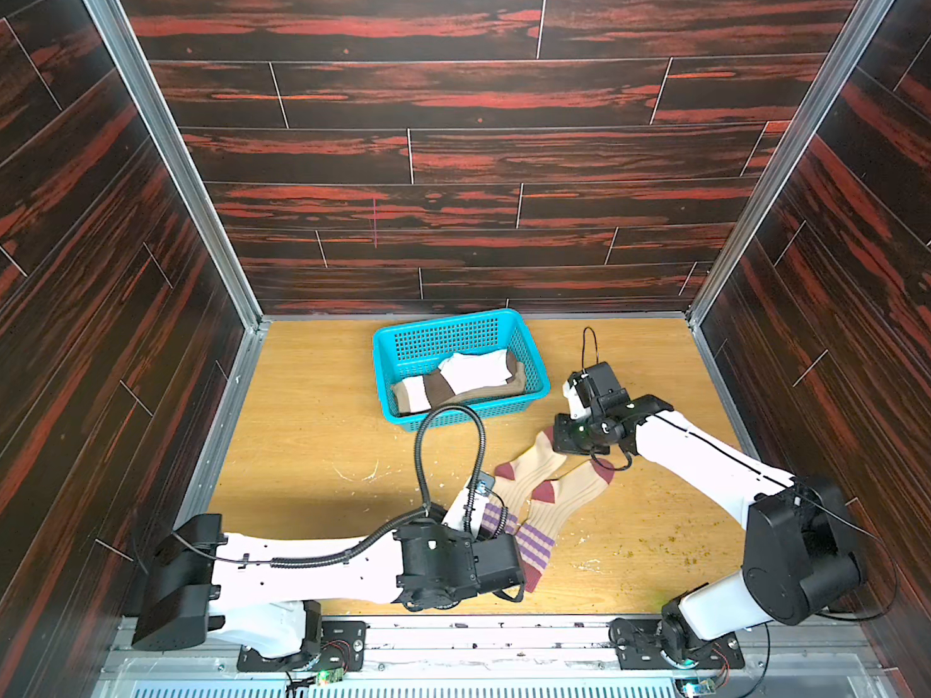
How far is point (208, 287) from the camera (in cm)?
108.1
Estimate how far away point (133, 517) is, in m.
0.810
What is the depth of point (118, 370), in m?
0.773
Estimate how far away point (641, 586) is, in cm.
82.1
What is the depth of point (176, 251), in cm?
93.0
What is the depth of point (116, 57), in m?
0.753
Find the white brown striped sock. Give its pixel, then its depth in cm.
(468, 371), 105.1 cm
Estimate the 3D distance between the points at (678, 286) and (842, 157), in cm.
43.0
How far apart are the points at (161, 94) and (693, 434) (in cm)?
102.7
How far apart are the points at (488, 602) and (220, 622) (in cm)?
47.2
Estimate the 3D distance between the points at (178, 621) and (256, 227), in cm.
85.4
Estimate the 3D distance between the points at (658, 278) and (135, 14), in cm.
116.7
